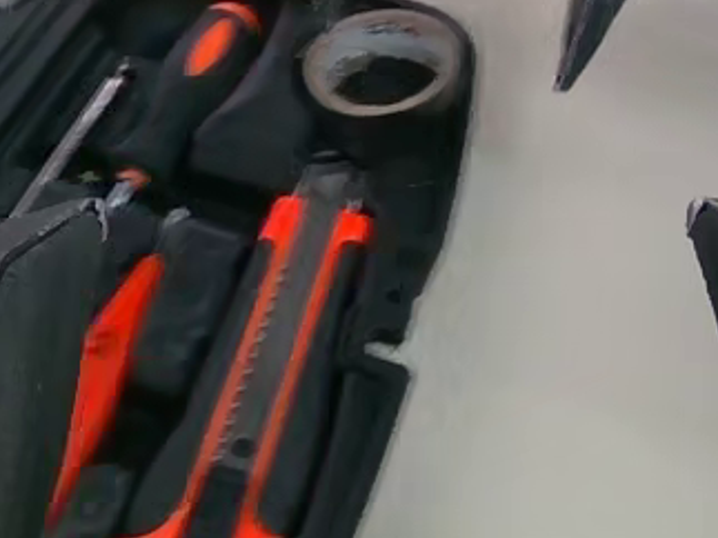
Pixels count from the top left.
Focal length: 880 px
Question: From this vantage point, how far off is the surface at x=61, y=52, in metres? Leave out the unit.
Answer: 0.29

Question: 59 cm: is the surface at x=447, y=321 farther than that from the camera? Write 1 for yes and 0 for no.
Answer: 0

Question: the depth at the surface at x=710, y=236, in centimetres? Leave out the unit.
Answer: 10

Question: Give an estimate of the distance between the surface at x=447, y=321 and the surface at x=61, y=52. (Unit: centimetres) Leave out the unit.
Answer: 16

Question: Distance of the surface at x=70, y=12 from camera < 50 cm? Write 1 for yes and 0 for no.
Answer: 1

